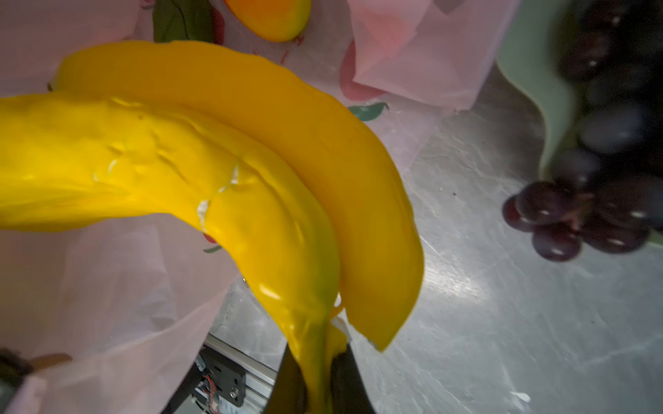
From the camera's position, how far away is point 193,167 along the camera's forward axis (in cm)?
6.4

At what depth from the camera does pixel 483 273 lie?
18.5 cm

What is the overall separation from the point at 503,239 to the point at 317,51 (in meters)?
0.201

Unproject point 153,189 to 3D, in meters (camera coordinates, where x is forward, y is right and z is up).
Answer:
(0.064, -0.047, 0.003)

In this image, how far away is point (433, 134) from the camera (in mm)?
175

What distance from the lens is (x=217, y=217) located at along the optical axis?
6.4 cm

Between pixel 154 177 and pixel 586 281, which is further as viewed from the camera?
pixel 586 281

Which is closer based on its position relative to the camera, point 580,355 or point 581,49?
point 581,49

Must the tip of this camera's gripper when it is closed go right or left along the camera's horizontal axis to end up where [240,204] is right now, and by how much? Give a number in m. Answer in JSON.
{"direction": "left", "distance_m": 0.022}

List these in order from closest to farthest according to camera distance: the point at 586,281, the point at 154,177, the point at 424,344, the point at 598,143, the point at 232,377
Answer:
1. the point at 154,177
2. the point at 598,143
3. the point at 586,281
4. the point at 424,344
5. the point at 232,377

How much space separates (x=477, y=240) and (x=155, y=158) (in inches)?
8.14

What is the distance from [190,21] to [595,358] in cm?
40.0

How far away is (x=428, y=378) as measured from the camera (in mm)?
228

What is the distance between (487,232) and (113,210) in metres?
0.220

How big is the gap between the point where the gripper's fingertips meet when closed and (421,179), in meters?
0.138

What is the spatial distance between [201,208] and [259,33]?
0.160m

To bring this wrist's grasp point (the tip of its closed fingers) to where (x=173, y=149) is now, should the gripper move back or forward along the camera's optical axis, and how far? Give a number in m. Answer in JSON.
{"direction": "back", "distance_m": 0.030}

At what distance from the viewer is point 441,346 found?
21.4 centimetres

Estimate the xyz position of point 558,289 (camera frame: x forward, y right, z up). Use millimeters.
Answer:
(168, 170, -60)

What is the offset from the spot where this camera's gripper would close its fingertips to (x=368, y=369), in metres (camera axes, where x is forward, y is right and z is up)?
(0.159, 0.050, -0.122)

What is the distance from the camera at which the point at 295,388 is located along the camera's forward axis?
0.061 metres

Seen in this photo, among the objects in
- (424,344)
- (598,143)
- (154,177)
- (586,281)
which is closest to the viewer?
(154,177)

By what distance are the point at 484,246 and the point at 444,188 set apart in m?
0.052

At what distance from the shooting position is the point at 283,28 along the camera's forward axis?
169mm

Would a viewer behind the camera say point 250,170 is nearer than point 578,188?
Yes

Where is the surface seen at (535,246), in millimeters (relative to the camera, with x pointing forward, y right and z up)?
(121, 110, -22)

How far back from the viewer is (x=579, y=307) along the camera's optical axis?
16.6 centimetres
